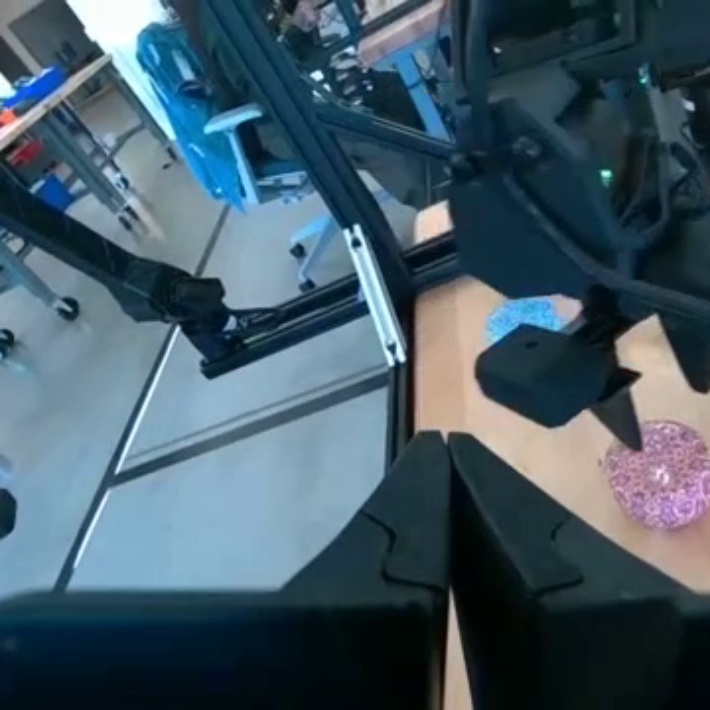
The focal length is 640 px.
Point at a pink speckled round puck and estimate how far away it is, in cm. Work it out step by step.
Position in the image: (661, 476)
Edge pixels: (644, 425), (681, 525)
Span in the image = sqrt((681 - 644)^2 + (525 - 425)^2) = 107 px
Physical span ≈ 6.3 cm
Distance from the camera = focal length * physical span / span in the image = 640 * 6.3 / 107 = 37.7 cm
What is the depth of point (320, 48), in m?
1.91
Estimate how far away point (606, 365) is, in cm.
30.8
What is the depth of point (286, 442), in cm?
208.1
